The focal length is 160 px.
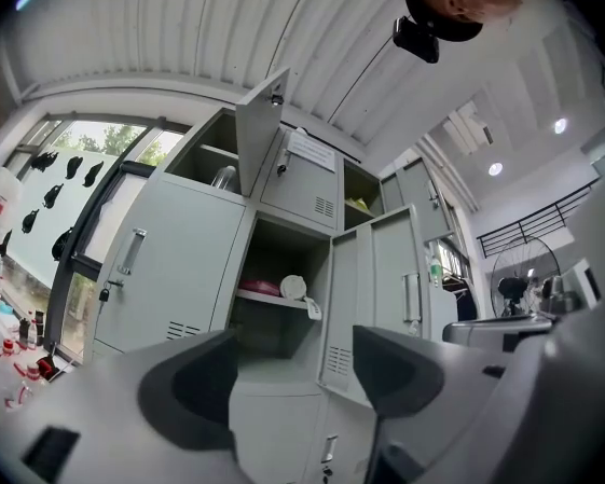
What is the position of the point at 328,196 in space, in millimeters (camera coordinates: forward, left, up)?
(582, -94, 165)

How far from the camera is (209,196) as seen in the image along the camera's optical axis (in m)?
0.389

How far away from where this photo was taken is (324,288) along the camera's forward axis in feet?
1.581

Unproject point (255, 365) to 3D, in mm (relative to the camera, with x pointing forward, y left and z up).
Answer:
(400, 141, -371)

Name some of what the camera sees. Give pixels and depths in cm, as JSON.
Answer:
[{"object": "white disc", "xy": [293, 286], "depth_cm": 51.6}, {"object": "shelf", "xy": [264, 298], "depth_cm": 41.3}, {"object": "locker door", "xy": [377, 288], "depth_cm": 33.0}]

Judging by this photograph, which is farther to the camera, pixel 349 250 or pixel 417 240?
pixel 349 250

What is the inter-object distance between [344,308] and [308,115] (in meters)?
1.787

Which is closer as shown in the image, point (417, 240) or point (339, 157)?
point (417, 240)

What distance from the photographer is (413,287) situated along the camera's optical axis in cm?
26.5

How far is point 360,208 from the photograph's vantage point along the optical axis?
737mm

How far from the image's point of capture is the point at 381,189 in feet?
2.607

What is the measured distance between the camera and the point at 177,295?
0.279 metres

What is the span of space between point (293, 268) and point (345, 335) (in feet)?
1.374

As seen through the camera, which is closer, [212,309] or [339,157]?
[212,309]

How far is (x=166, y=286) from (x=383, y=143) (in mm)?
1917

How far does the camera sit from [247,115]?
240mm

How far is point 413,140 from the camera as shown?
1268 mm

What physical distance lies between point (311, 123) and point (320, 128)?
0.108 m
